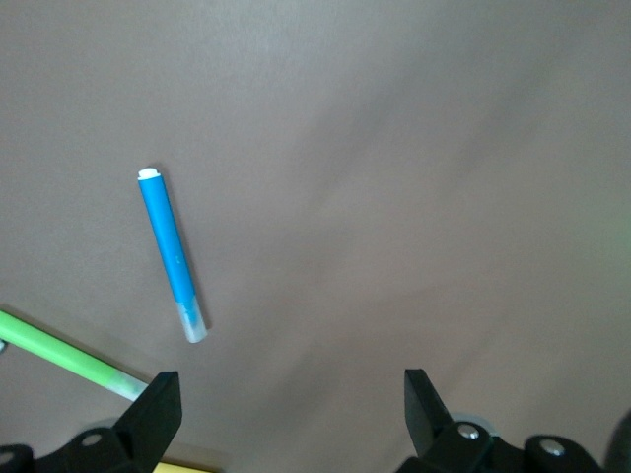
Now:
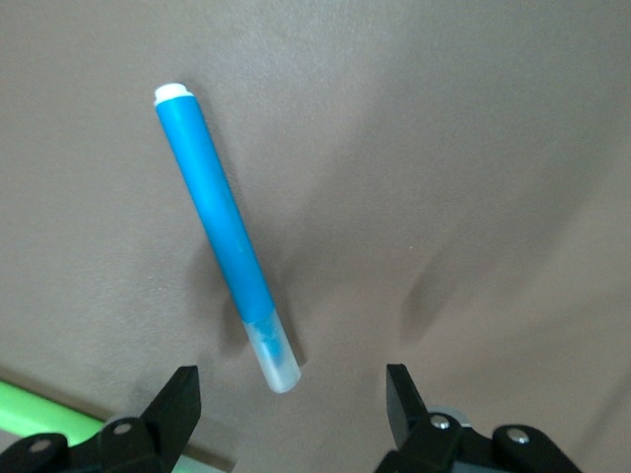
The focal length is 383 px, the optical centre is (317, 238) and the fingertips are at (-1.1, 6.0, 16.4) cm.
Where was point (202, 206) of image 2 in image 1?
[160, 242]
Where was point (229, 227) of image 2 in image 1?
[174, 250]
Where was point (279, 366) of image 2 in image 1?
[194, 328]
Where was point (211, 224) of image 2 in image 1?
[164, 251]
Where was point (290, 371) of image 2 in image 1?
[200, 332]
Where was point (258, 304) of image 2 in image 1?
[185, 292]
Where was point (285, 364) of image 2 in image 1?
[198, 327]
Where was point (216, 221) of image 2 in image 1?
[167, 249]
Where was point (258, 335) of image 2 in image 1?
[183, 309]
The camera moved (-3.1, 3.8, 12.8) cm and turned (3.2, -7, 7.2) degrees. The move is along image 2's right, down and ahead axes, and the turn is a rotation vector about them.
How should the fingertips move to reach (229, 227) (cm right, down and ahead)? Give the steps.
Same point in image 1: (174, 250)
Lens distortion: small
Corrected for the turn = (174, 250) rotated by (-3.2, 7, -7.2) degrees = (228, 285)
Shift in y = 285 − 227 = 58 px
Pixels from centre = 285 − 238 = 47 px
Depth = (focal length × move down − pixels from centre × move ahead) / shift = (383 × 3.8 − 47 × 12.8) / 58 = (1455.4 − 601.6) / 58 = 853.8 / 58 = 14.7 cm
Right of the camera = (x − centre x) × depth / focal length = (229 − 317) × 14.7 / 383 = -3.4 cm
Down from the camera = (y − centre y) × depth / focal length = (227 − 238) × 14.7 / 383 = -0.4 cm
Offset = (right, down, depth) − fingertips = (-3.4, -0.4, 14.7) − (-1.1, 6.0, 16.4) = (-2.3, -6.4, -1.7) cm
Between the fingers? no
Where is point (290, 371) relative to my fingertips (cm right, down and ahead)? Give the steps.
Same point in image 1: (200, 332)
Lens distortion: small
Corrected for the turn = (200, 332) rotated by (-3.2, 7, -7.2) degrees = (262, 363)
Shift in x = 262 − 290 = -28 px
Pixels from centre = 262 − 317 = -55 px
Depth = (focal length × move right − pixels from centre × move ahead) / shift = (383 × (-3.1) − (-55) × 12.8) / (-28) = (-1187.3 − (-704)) / (-28) = -483.3 / (-28) = 17.3 cm
Right of the camera = (x − centre x) × depth / focal length = (290 − 317) × 17.3 / 383 = -1.2 cm
Down from the camera = (y − centre y) × depth / focal length = (371 − 238) × 17.3 / 383 = 6.0 cm
Offset = (right, down, depth) − fingertips = (-1.2, 6.0, 17.3) − (-1.1, 6.0, 16.4) = (-0.1, 0.0, 0.9) cm
Between the fingers? maybe
